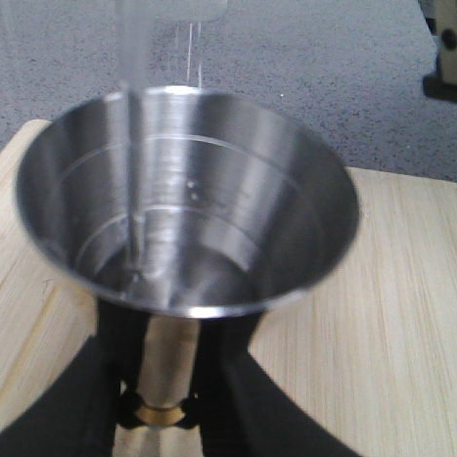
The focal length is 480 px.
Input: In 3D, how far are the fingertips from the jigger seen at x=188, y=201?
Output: It's 4.3 centimeters.
